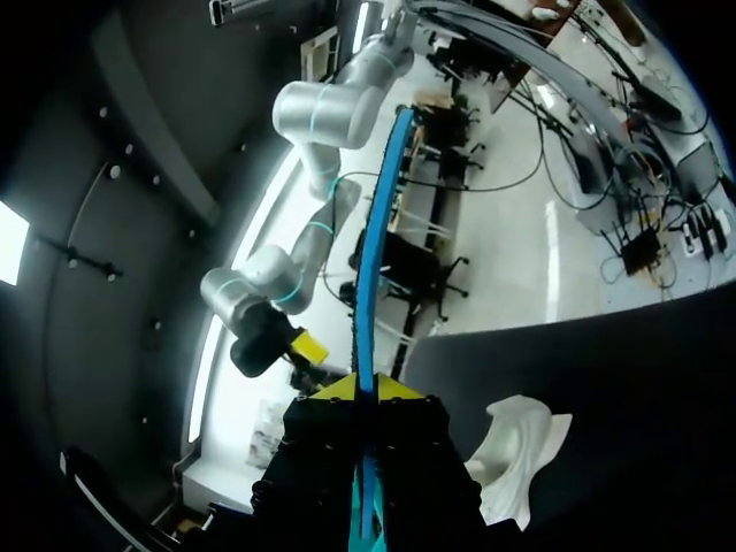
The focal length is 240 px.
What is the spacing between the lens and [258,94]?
2576mm

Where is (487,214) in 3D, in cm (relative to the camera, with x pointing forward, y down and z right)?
(215.8, -68.0, 118.4)

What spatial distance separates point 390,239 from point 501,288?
3.442 ft

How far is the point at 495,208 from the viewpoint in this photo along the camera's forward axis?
2.011 metres

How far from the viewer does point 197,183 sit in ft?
6.379

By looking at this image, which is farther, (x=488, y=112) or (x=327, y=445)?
(x=488, y=112)

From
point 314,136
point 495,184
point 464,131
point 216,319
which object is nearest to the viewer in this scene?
point 314,136

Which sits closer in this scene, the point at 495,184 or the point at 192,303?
the point at 495,184

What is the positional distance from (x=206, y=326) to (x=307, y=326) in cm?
132.4

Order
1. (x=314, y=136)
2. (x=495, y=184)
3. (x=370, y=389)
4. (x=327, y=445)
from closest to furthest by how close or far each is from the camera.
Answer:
(x=327, y=445)
(x=370, y=389)
(x=314, y=136)
(x=495, y=184)

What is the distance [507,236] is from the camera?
5.641 ft

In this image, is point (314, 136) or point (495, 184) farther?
point (495, 184)

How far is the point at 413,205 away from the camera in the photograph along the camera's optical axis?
360.0 centimetres

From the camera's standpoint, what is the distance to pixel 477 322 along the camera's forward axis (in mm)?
1819

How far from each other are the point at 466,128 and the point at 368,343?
435.2cm

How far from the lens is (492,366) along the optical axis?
1.408ft

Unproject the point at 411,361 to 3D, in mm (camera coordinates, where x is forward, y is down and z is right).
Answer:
(897, 307, 165)

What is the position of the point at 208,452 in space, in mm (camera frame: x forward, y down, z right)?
(2439, 2631, -2472)

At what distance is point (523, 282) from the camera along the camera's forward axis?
1.395 metres

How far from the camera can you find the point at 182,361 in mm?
2493

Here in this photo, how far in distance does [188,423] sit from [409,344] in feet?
10.653

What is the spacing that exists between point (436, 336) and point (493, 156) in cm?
246.0

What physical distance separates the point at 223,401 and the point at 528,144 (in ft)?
15.392
